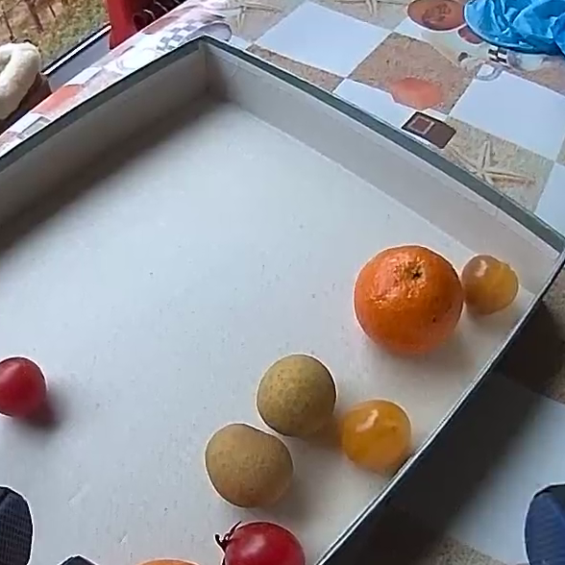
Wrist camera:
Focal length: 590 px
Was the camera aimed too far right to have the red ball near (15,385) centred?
yes
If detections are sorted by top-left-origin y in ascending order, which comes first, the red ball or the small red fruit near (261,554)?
the red ball
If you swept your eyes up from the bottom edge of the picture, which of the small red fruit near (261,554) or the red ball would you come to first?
the small red fruit
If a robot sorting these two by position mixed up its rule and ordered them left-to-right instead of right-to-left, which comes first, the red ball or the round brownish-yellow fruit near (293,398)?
the red ball
